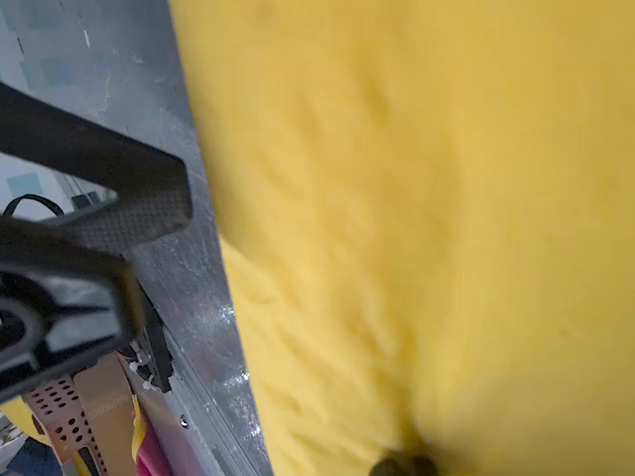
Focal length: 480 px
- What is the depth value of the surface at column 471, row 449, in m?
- It's about 0.073 metres away.
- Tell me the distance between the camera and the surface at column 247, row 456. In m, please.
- Approximately 0.235 metres.
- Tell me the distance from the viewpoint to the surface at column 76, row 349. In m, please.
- That's 0.090 metres.
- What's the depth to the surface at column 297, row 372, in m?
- The depth is 0.104 metres.
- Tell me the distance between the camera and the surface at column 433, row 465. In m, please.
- Approximately 0.086 metres.
